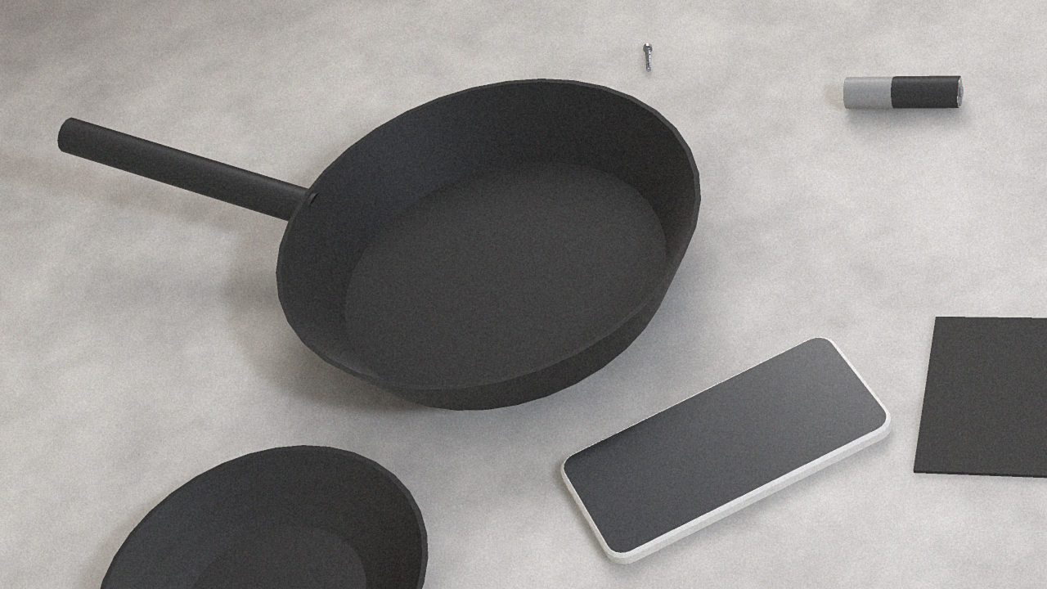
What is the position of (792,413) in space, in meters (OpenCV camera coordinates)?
(0.134, 0.059, 1.016)

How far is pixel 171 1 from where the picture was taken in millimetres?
1424

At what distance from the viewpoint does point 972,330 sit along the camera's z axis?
1034mm

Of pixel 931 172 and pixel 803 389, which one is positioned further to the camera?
pixel 931 172

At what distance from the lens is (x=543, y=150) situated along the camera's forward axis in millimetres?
1200

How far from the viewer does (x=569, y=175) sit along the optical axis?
1188 mm

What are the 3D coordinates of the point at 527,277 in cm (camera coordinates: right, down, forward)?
(0.3, -0.9, 113.7)

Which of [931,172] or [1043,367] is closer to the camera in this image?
[1043,367]

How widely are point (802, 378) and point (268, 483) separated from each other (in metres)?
0.281

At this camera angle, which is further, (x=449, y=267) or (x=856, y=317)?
(x=449, y=267)

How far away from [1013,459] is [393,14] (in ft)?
1.840

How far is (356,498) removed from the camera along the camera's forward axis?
1040 millimetres

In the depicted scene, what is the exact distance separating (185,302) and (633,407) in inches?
11.75

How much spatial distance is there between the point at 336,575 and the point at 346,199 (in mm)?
255

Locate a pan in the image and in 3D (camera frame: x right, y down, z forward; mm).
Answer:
[467, 236], at (-32, -33, 1173)

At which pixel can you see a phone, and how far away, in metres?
(724, 449), 1.011 metres

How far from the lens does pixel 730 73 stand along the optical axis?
48.16 inches

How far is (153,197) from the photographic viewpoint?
127.6cm

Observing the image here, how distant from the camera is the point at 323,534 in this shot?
1.042 metres
